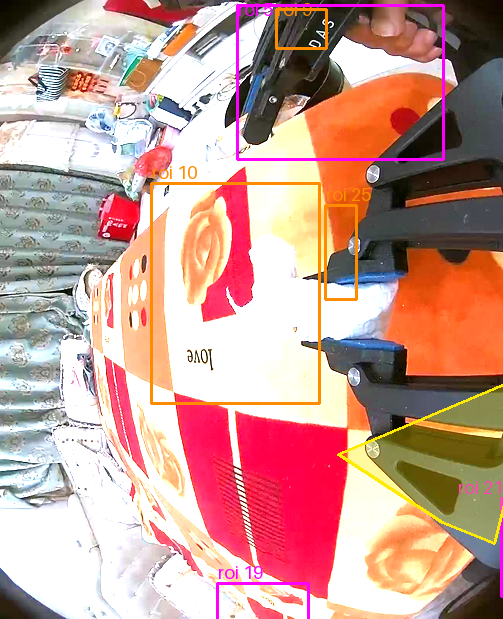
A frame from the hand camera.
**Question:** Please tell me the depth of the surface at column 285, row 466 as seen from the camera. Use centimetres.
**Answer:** 19.3 cm

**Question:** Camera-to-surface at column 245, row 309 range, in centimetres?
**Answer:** 12.3 cm

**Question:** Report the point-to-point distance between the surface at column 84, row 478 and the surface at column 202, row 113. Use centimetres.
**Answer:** 293.2 cm

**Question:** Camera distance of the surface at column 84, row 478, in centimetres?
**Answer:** 118.2 cm

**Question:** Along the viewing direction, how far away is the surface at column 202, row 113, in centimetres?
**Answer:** 126.6 cm

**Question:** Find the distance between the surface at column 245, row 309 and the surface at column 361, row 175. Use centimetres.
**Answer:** 13.8 cm

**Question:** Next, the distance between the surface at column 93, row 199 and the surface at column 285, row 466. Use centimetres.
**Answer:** 257.2 cm

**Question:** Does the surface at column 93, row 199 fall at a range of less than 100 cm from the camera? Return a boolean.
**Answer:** False

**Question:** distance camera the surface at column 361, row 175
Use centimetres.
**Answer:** 14.8 cm

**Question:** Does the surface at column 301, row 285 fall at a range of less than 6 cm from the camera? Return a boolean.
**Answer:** False

